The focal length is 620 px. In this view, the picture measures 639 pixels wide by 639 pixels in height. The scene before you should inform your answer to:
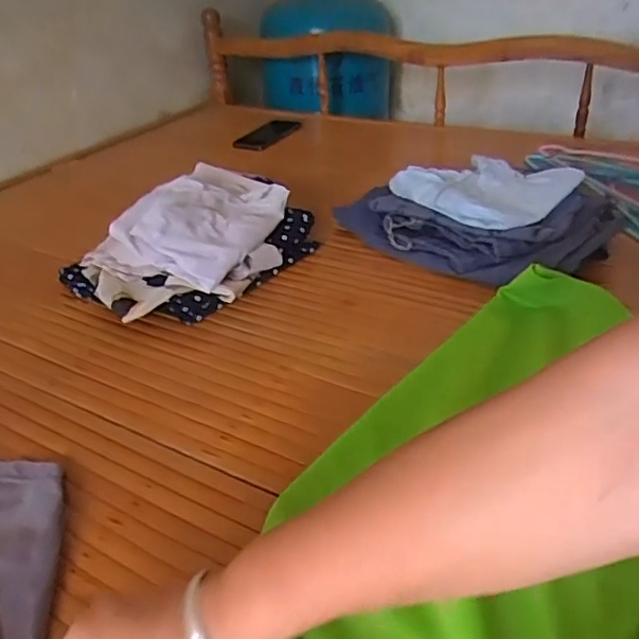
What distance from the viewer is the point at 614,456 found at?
9.83 inches

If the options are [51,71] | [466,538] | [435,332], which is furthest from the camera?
[51,71]

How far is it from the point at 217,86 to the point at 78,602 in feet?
4.242

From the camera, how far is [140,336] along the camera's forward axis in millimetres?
680

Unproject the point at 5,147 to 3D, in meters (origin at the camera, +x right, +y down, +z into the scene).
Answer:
(-0.605, -0.332, 1.184)

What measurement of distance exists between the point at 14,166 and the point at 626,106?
52.28 inches

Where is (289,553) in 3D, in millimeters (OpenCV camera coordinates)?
(-13, 105, 284)

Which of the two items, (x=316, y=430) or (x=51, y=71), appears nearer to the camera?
(x=316, y=430)

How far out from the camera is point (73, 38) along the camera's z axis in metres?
1.237

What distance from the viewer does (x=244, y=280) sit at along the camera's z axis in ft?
2.360

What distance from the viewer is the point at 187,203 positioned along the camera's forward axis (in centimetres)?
73.0

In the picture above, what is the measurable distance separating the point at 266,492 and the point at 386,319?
0.821 feet

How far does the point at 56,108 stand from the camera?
1.261 metres

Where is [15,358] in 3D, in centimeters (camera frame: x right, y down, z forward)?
(-32.2, 4.1, 65.8)

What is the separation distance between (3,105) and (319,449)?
40.52 inches

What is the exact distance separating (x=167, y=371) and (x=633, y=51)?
913mm

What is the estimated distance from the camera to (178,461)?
1.706ft

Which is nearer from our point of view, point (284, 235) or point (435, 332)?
point (435, 332)

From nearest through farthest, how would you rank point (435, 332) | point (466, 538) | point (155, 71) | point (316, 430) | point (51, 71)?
1. point (466, 538)
2. point (316, 430)
3. point (435, 332)
4. point (51, 71)
5. point (155, 71)

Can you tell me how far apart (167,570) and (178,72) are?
4.127 feet

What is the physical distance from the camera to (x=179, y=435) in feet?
1.790

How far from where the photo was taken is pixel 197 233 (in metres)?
0.705

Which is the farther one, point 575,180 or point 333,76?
point 333,76
